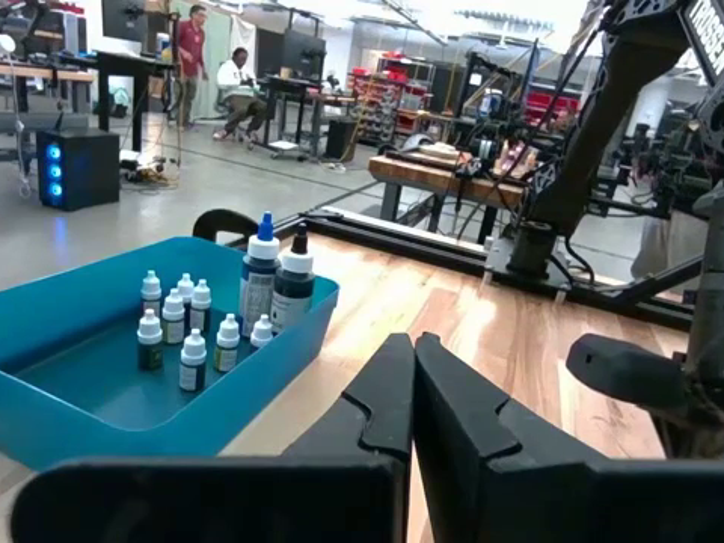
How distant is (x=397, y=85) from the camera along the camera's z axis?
4.113 m

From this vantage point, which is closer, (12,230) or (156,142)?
(12,230)

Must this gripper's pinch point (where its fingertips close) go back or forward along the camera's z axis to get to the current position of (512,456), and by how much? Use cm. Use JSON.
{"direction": "back", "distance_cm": 5.3}

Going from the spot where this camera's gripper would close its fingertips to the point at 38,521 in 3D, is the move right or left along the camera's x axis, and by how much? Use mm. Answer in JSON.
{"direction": "left", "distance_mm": 35}

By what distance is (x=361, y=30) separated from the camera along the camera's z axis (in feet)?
14.251

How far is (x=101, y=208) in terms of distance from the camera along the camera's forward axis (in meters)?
3.241

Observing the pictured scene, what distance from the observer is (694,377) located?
274 millimetres

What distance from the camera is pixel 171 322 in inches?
17.01

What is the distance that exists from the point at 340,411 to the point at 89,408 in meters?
0.348

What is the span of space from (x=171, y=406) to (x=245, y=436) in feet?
0.197

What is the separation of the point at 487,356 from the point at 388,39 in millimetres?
4294

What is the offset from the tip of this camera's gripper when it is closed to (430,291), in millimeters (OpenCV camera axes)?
(84, 8, 572)

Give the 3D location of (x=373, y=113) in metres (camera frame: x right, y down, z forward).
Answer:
(0.103, -1.383, 4.296)

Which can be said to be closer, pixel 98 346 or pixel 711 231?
pixel 711 231

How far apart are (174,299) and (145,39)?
3901 millimetres

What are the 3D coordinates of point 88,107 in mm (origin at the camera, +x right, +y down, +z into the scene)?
(-1957, -1171, 3525)

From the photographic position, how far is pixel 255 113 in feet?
14.988

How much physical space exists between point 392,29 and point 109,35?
87.58 inches

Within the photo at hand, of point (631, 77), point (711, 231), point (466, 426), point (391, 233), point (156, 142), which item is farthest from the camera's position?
point (156, 142)

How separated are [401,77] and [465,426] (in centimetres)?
433.9

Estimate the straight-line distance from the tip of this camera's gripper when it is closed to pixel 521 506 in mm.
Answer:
61

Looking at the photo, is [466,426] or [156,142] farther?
[156,142]

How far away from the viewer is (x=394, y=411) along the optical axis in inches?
2.69

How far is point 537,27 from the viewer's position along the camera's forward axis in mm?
3575

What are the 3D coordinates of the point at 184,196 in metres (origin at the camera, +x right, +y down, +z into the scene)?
(-1.300, -0.549, 3.622)

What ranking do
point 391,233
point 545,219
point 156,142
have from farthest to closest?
1. point 156,142
2. point 391,233
3. point 545,219

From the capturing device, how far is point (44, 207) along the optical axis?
3.128 meters
